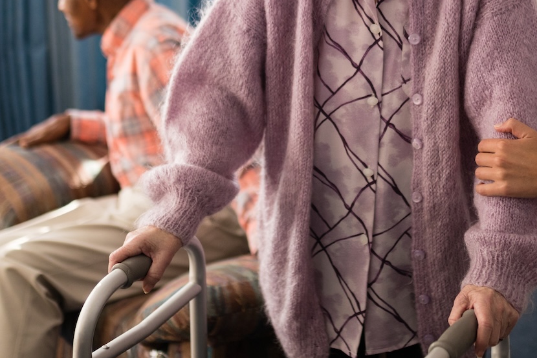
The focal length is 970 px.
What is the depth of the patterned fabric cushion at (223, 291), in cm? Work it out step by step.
Edges: (135, 319), (260, 288)
True size ≈ 24.2 cm
Size in pixels = √((260 − 135)² + (319 − 288)²) = 129 px
Depth = focal length × true size / size in pixels = 970 × 24.2 / 129 = 182.0 cm
